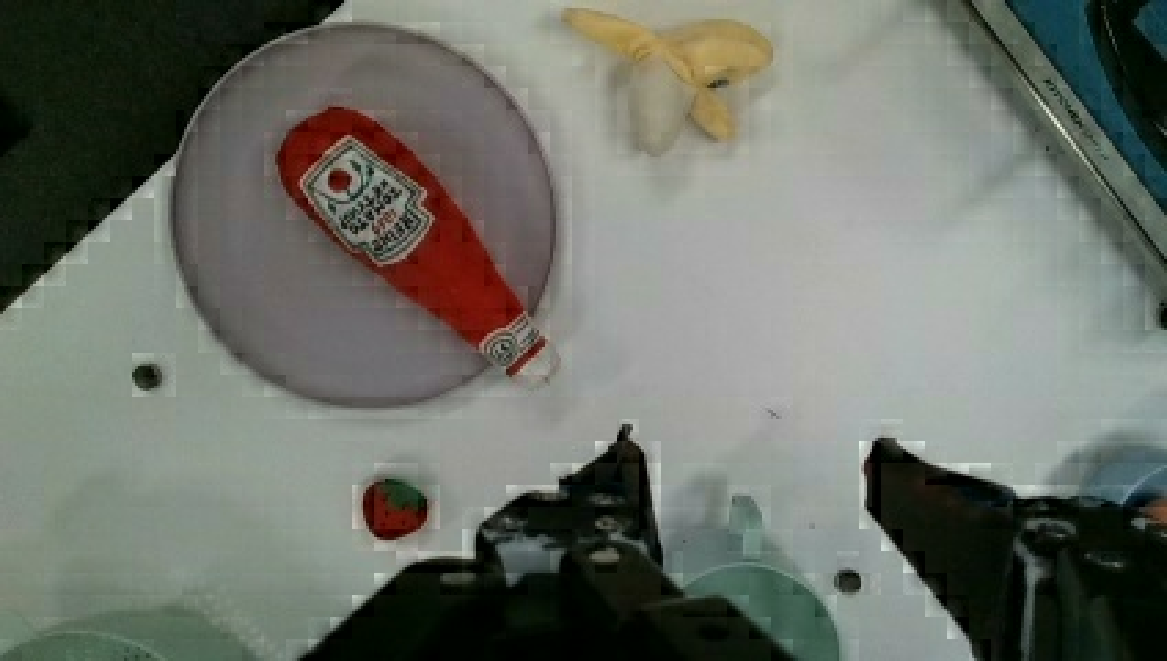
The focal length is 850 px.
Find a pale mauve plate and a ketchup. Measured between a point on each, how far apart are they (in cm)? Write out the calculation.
Pale mauve plate: pixel (260, 331), depth ≈ 54.4 cm
Ketchup: pixel (414, 249), depth ≈ 50.3 cm
Offset across the image ≈ 11.7 cm
Depth offset = 54.4 - 50.3 = 4.1 cm
Total distance = √(offset across the image² + depth offset²) = √(11.7² + 4.1²) = 12.4 cm
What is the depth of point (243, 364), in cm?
54.4
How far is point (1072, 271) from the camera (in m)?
0.553
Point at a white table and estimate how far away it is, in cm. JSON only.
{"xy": [840, 276], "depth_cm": 55.5}
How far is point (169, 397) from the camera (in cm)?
55.2
